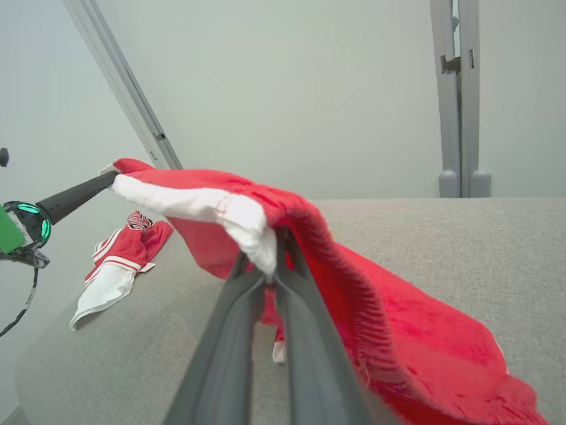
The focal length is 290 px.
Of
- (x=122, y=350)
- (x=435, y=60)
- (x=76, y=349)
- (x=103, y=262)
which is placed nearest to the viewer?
(x=122, y=350)

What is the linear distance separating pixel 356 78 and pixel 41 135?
2.824 ft

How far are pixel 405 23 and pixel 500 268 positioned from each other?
1.725 ft

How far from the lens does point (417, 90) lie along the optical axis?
0.655 metres

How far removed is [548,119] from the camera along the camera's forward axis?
57.1 cm

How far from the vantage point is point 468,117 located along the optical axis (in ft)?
2.098

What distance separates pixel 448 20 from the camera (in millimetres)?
564

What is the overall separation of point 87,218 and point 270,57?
72.4 centimetres

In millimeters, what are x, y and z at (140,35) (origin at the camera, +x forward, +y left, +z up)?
(912, 469, 584)

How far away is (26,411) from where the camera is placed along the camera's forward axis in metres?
0.364

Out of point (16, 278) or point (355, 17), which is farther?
point (16, 278)

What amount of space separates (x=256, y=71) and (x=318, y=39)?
19.7cm

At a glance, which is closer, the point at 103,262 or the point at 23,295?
the point at 103,262

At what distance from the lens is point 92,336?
41.9 centimetres

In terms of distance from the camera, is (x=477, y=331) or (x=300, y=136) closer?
(x=477, y=331)

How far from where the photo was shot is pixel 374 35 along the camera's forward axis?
2.072 ft

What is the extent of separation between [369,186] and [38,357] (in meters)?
0.826

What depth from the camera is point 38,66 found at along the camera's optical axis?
0.746 metres

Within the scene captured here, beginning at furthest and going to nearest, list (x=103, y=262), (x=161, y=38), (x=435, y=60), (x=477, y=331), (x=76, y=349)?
(x=161, y=38) > (x=435, y=60) > (x=103, y=262) > (x=76, y=349) > (x=477, y=331)

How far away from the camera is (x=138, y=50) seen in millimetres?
952

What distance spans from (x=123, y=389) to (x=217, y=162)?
0.859 metres

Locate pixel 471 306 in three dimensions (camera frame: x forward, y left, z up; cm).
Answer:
(27.6, -17.1, -8.6)

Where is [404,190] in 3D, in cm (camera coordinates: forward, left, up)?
(80.5, -32.3, 5.7)
